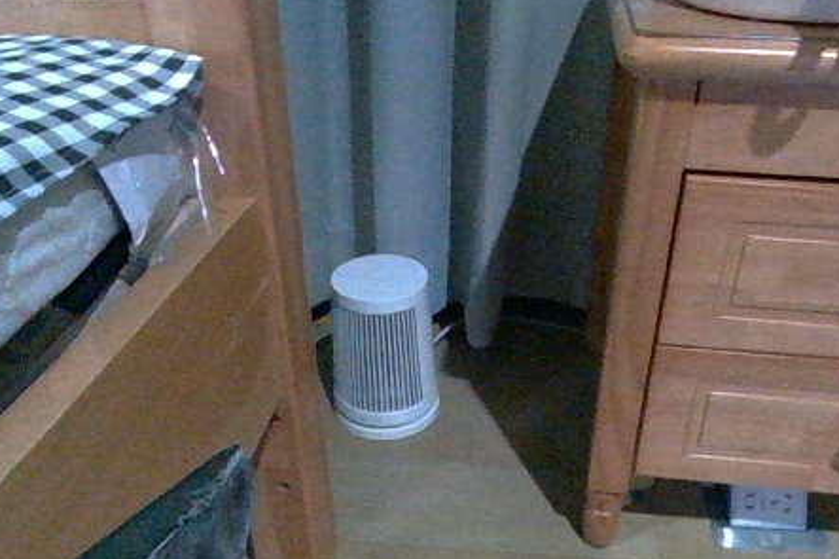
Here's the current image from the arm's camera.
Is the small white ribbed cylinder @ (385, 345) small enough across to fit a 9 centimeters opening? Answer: nope
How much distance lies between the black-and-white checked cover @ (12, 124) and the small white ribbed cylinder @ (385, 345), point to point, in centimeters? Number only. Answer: 56.3
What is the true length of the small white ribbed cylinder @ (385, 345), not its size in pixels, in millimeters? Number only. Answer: 219
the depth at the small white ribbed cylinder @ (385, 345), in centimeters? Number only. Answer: 85.7
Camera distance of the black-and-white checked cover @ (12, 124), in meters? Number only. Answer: 0.311
